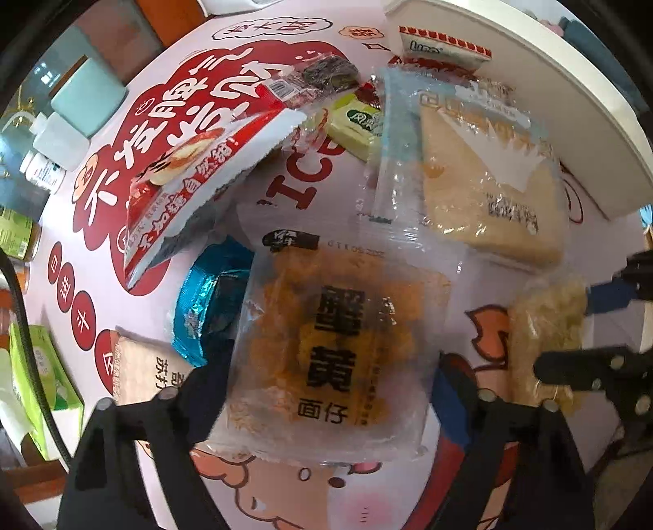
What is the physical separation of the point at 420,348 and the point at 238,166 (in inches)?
3.86

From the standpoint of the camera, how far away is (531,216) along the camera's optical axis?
10.4 cm

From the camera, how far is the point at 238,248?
4.70 inches

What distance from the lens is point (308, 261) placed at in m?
0.095

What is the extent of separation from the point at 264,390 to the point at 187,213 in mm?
71

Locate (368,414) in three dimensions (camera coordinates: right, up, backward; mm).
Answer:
(16, -51, -82)

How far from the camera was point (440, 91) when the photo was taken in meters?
0.111

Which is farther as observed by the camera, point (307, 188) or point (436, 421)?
point (307, 188)

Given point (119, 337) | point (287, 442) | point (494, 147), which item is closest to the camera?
point (287, 442)

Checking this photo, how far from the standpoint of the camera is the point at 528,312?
94mm

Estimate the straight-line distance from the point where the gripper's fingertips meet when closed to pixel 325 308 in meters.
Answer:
0.048

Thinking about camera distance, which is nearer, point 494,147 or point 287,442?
point 287,442

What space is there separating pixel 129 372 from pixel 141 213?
0.118 metres

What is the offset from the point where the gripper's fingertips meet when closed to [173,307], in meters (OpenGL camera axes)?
(-0.100, 0.014, -0.014)

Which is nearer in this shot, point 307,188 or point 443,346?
point 443,346

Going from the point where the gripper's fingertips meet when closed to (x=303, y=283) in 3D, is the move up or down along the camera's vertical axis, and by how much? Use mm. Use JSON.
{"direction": "up", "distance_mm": 32}

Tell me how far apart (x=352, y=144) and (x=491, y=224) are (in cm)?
9.7

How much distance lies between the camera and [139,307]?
0.484 ft

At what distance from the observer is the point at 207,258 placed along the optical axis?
4.77 inches

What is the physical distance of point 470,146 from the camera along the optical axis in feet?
0.358

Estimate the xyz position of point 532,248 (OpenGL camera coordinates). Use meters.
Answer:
(0.115, 0.016, -0.104)

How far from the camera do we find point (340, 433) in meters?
0.082

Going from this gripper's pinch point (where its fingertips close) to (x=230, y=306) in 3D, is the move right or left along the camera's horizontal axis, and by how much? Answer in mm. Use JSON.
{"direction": "left", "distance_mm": 46}

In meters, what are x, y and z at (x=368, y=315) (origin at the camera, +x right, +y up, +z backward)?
(0.016, -0.014, -0.089)

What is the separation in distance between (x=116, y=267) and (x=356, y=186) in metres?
0.201

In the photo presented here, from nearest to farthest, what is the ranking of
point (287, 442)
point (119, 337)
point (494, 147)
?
point (287, 442)
point (494, 147)
point (119, 337)

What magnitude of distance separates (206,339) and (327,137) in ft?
0.492
